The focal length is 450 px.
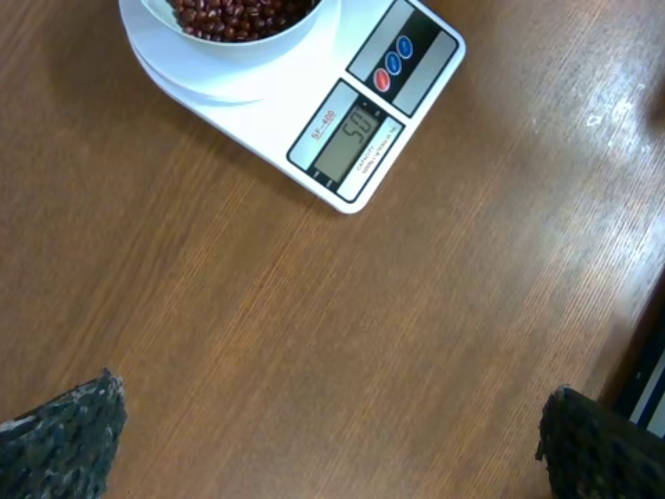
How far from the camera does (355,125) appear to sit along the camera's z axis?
307 millimetres

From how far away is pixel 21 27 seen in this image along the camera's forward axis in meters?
0.33

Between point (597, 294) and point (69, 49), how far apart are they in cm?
42.3

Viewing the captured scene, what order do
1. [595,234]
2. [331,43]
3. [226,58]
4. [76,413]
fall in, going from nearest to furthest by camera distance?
[76,413], [226,58], [331,43], [595,234]

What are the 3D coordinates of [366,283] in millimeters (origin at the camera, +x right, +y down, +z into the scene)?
(24, 24, 318)

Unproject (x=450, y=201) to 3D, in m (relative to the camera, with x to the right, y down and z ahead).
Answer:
(0.086, -0.035, 0.325)

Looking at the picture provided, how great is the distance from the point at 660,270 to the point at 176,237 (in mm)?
354

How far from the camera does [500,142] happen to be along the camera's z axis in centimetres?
32.9

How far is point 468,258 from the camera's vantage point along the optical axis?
1.058ft

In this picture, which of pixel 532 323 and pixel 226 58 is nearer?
pixel 226 58

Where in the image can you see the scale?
(380, 96)

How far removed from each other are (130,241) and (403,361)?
0.21 meters

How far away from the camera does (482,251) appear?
1.060 feet

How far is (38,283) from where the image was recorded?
311mm

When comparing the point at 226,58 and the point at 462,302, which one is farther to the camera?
the point at 462,302

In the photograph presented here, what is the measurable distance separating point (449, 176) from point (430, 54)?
8.6cm

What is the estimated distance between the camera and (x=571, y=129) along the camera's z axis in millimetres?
332

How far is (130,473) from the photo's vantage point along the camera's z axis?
30.4 cm
